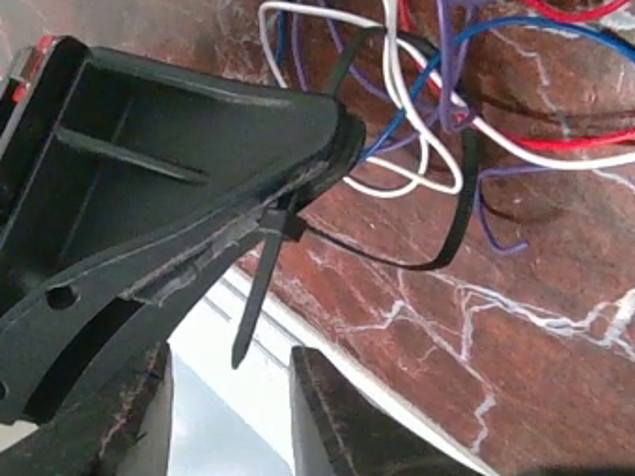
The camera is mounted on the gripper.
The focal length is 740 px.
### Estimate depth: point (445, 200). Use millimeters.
233

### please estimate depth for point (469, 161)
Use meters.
0.216

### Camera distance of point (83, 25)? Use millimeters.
378

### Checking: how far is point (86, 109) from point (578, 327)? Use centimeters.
14.8

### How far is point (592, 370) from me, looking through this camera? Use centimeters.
21.9

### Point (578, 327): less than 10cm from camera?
no

